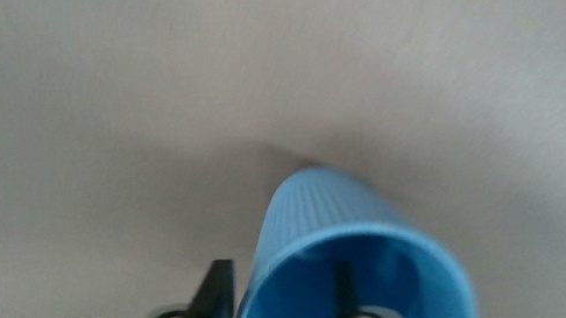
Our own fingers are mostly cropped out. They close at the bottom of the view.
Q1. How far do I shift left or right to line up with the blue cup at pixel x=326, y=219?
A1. For the blue cup at pixel x=326, y=219: 0.6 inches to the right.

